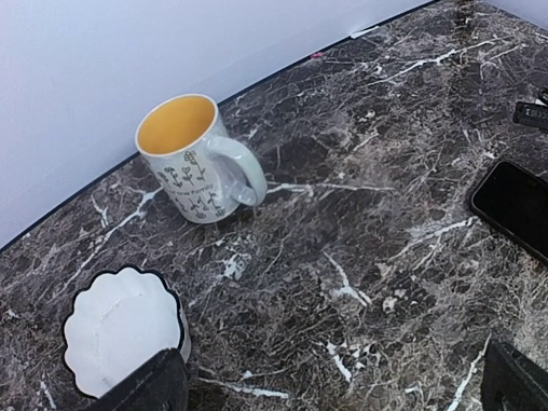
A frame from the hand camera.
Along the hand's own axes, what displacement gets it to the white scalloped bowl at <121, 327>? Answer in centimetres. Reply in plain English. The TCP reaches the white scalloped bowl at <121, 327> after a tool-frame translation of 21.1 cm left, 18.0 cm down and 16.2 cm forward.
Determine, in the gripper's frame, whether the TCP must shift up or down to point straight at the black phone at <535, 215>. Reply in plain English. In the gripper's frame, the vertical direction toward the black phone at <535, 215> is down.
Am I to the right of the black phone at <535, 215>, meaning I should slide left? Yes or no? no
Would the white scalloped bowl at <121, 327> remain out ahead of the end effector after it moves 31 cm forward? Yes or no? no
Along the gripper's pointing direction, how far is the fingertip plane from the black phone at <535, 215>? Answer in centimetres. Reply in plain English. Along where the gripper points, the separation between its tips and the black phone at <535, 215> is 24.2 cm.
